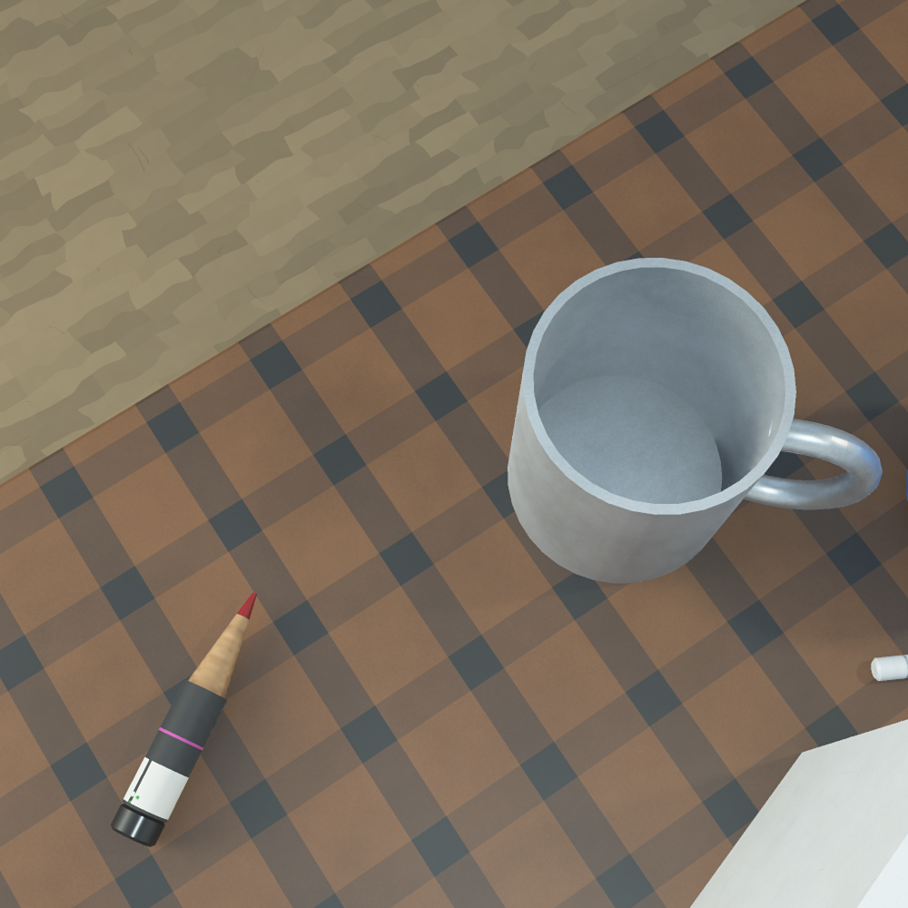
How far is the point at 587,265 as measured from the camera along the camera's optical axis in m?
0.50

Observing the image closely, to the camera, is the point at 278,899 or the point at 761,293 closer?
the point at 278,899

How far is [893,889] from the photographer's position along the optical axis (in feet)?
0.89

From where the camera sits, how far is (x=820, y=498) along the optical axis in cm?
43.4

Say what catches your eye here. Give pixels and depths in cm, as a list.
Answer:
- mug (660,421): 47.5 cm

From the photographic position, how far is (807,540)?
1.533 feet

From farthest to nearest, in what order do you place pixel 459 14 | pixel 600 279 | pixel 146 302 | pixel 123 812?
pixel 459 14, pixel 146 302, pixel 123 812, pixel 600 279

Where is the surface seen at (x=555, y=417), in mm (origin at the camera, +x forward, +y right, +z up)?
(476, 36, 13)

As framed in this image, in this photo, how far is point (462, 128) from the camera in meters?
1.40

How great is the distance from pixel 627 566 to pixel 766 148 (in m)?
0.18

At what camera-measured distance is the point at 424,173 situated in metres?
1.39

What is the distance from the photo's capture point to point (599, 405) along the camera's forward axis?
18.78 inches

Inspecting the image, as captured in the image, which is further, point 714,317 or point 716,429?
point 716,429

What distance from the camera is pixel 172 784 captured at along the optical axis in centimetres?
42.8

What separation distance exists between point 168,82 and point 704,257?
104.8 cm

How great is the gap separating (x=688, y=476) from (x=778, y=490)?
0.04 meters

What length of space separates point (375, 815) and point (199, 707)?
0.07 m

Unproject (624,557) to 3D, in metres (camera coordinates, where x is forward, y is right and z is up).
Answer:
(0.424, 0.054, -0.033)
